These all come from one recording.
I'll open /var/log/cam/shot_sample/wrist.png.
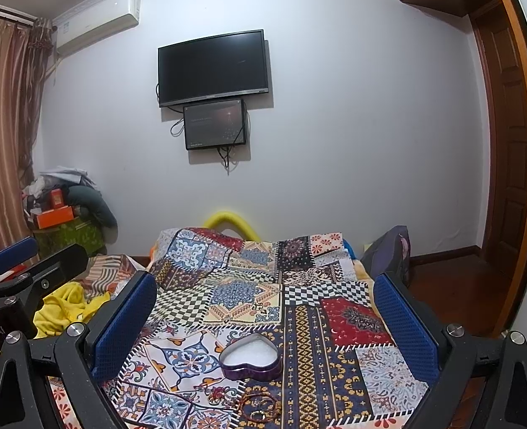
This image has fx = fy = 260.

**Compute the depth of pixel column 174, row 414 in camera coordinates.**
0.26 m

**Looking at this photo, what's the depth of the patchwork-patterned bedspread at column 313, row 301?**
0.59 m

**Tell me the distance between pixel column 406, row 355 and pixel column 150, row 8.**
2.27 m

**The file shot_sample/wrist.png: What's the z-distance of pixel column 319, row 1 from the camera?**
1.32 m

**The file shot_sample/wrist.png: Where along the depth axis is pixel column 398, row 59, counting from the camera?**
1.38 m

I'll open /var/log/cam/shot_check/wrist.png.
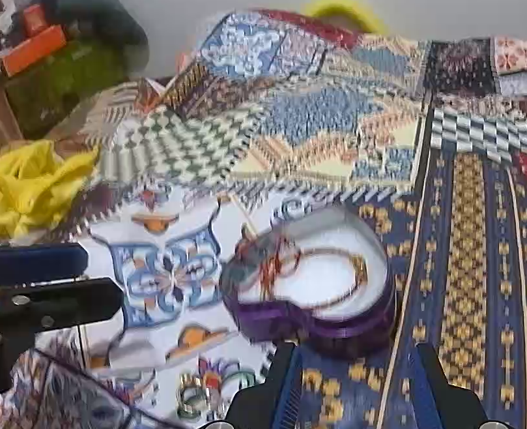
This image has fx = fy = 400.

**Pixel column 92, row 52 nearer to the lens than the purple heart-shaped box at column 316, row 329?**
Nope

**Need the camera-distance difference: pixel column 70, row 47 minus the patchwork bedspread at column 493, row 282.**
1.26 m

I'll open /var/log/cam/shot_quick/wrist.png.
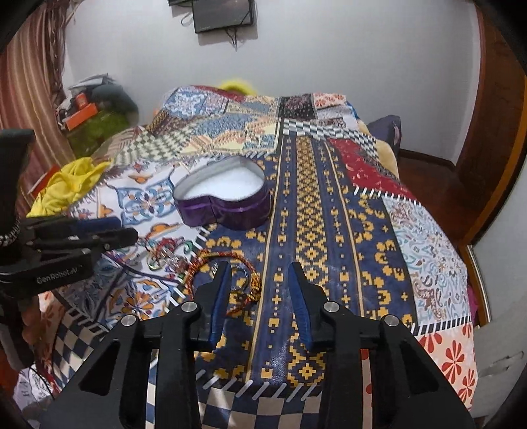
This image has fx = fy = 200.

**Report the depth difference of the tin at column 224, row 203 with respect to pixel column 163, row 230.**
-0.03 m

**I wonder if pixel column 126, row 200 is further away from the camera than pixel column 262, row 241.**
Yep

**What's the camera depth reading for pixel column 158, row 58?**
1.07 m

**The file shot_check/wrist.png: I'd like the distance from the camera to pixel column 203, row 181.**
0.39 m

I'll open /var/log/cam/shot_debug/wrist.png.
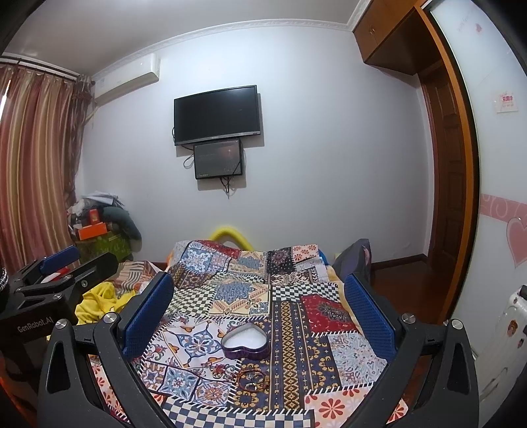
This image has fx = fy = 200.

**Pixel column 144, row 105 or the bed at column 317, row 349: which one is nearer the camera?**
The bed at column 317, row 349

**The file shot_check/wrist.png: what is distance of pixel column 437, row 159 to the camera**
0.33 m

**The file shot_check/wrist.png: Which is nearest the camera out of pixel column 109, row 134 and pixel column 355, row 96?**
Pixel column 355, row 96

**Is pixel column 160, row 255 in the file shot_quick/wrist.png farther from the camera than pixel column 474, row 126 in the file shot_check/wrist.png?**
Nope

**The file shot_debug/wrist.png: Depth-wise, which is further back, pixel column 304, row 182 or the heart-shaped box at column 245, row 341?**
Pixel column 304, row 182

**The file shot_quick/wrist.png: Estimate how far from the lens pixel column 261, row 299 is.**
0.14 m

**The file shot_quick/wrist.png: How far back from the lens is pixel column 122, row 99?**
1.20 m

